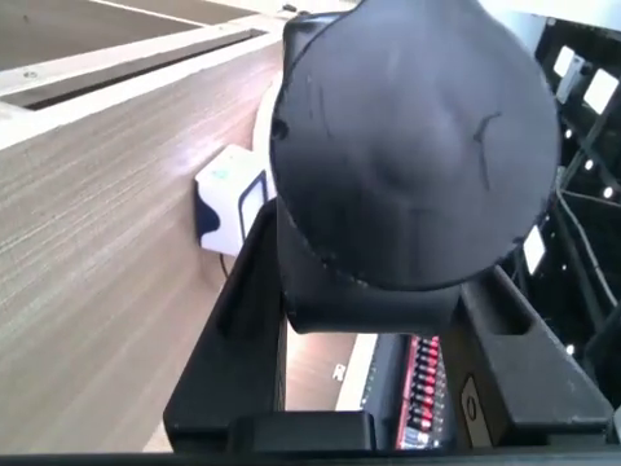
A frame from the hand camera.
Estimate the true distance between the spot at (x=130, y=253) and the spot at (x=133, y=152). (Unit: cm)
10.3
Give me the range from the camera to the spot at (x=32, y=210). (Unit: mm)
287
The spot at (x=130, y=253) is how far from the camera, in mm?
418
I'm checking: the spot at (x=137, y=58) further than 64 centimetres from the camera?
Nope
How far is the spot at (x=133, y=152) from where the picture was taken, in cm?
37.5
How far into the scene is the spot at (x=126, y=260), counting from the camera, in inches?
16.4
